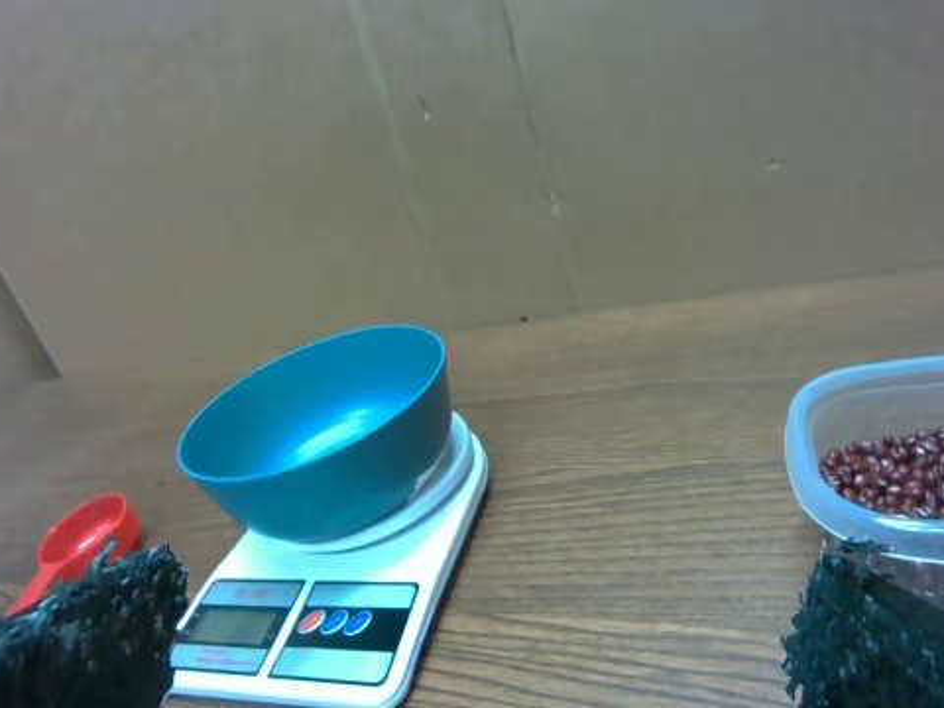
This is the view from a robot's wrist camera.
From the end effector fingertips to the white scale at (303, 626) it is 282 millimeters.
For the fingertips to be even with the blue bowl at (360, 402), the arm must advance 337 millimeters.
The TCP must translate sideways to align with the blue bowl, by 102 millimeters to the left.
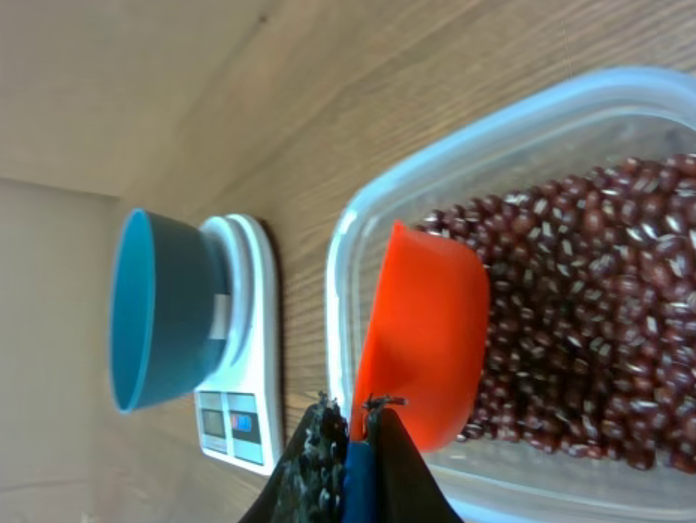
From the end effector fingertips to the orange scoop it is 29 millimeters.
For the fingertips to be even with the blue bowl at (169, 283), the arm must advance 233 millimeters.
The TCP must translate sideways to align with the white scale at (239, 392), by 107 millimeters to the left.
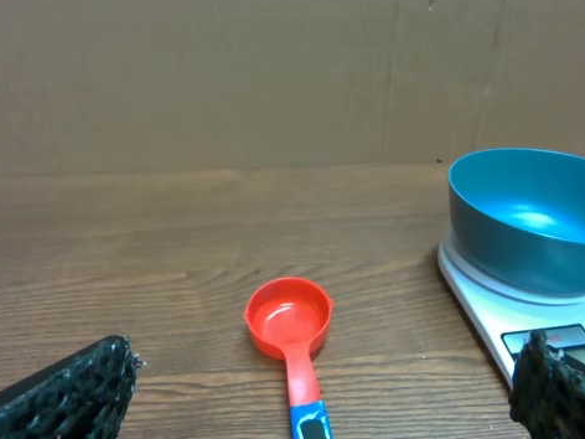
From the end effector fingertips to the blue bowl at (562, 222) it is 372 millimeters.
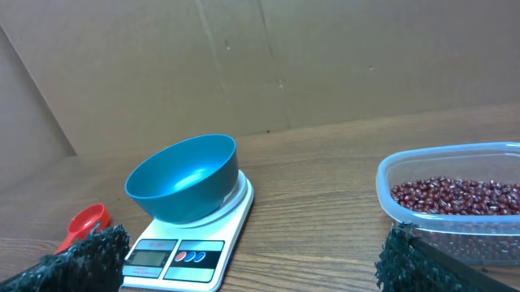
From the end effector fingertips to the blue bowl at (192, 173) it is 389 millimeters.
